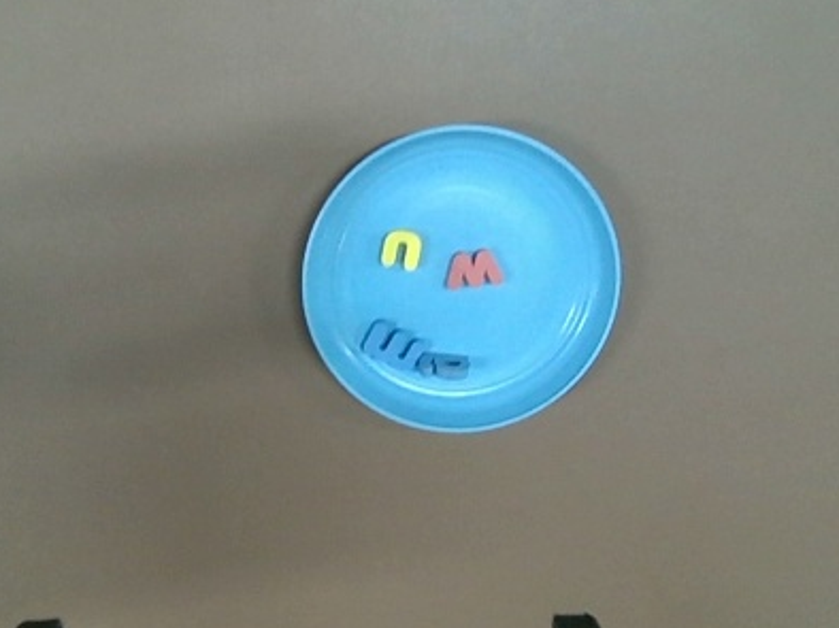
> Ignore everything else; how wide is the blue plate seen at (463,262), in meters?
around 0.20 meters
